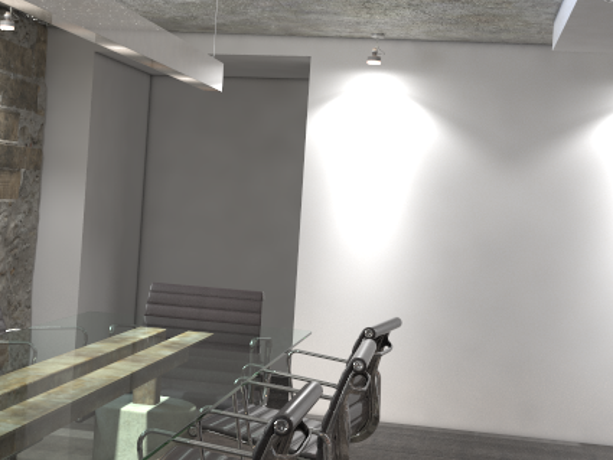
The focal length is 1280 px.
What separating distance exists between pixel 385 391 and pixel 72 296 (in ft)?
6.25

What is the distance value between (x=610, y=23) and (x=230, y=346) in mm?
2178

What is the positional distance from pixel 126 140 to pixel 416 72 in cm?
211

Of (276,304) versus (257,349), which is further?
(276,304)

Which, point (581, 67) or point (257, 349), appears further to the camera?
point (581, 67)

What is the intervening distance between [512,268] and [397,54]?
4.43 ft

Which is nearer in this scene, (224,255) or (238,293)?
(238,293)

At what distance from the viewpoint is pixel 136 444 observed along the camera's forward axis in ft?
8.42

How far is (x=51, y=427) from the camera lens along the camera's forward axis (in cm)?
267

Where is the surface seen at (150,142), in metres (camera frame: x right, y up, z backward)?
(-1.08, 0.61, -8.84)

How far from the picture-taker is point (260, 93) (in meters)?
8.74

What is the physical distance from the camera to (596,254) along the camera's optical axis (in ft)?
23.4

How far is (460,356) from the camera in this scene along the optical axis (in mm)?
7242

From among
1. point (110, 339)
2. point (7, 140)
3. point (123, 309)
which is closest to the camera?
point (110, 339)

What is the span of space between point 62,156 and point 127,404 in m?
4.68

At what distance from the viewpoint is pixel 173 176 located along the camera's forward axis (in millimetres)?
8827

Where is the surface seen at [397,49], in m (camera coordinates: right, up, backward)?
(0.51, 1.02, -7.26)

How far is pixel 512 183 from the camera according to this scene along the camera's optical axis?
23.6 feet

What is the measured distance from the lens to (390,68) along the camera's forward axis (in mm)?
7264

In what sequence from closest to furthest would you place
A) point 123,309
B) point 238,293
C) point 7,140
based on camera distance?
point 238,293 → point 7,140 → point 123,309

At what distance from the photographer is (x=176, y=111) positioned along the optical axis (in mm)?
8814

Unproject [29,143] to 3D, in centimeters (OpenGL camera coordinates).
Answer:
(-160, 50, -726)

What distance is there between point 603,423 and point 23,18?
388 centimetres
